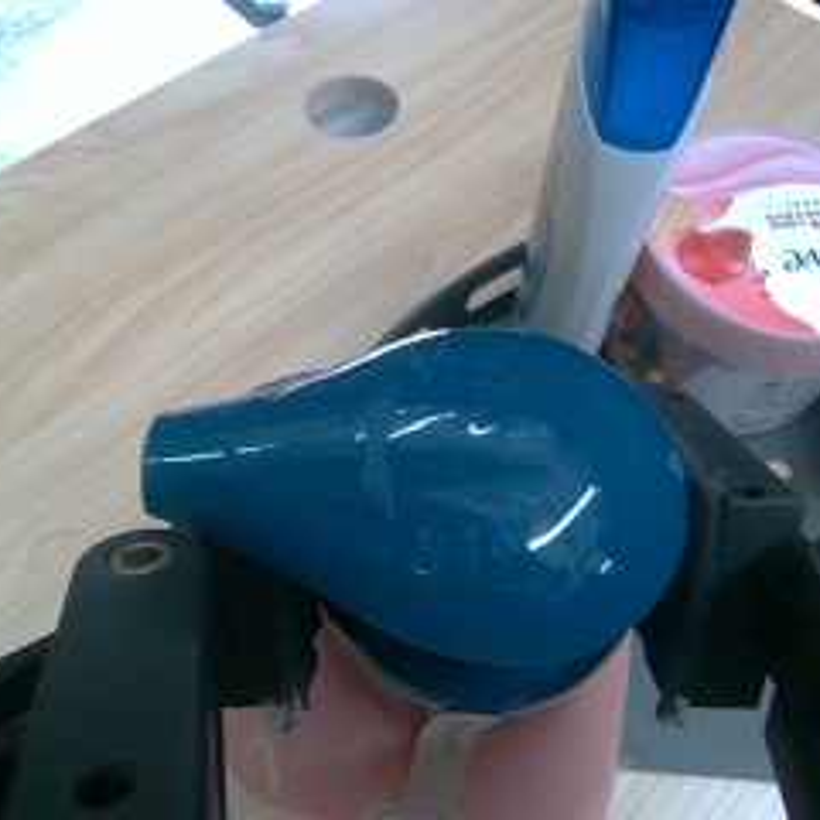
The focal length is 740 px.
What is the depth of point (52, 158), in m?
0.375
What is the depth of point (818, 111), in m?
0.389
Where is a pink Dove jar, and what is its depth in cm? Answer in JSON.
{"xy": [777, 281], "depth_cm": 24.2}
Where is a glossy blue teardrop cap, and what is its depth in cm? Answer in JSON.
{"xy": [449, 480], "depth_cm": 7.3}
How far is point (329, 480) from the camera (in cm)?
7.5
